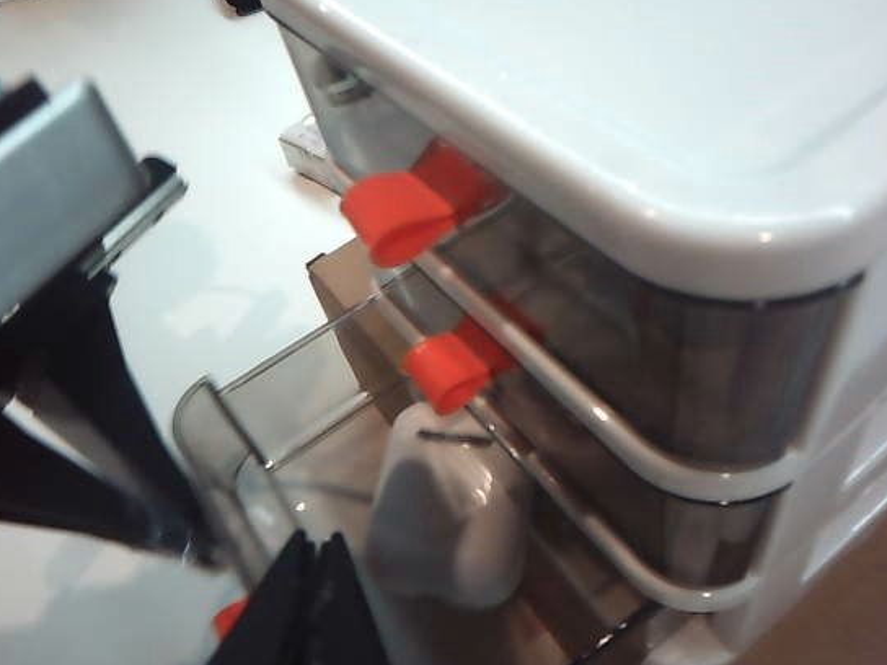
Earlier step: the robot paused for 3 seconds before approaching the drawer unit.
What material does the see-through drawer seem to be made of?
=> Plastic
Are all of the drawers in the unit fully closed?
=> No, the bottom drawer is pulled open.
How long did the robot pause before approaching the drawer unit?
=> The robot paused for 3 seconds.
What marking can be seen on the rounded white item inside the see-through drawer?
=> A short dark line
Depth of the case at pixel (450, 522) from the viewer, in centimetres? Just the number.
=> 20.2
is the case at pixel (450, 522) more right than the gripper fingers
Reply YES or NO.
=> YES
